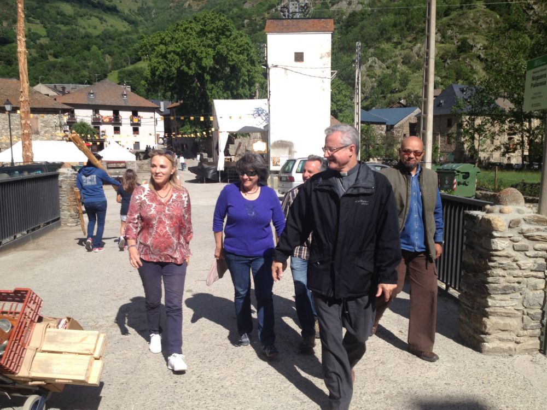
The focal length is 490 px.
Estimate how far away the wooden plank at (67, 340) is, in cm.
329.1
